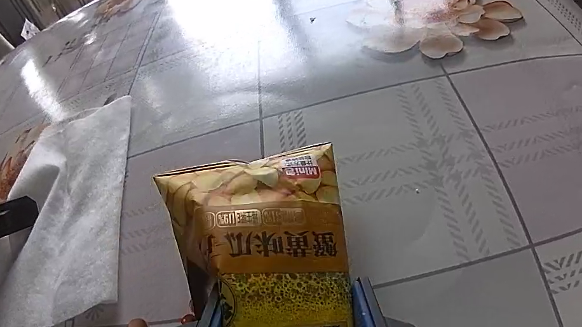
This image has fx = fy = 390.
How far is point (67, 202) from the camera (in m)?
0.21
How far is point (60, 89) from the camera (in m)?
0.30
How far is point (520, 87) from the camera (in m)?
0.17
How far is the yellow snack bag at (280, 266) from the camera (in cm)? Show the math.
Real size ≈ 5.1 cm
Endpoints: (190, 283), (347, 255)
Size in pixels = √((347 - 190)² + (283 - 255)²) = 159 px
Depth = focal length · real size / size in pixels = 390 · 5.1 / 159 = 12.5 cm
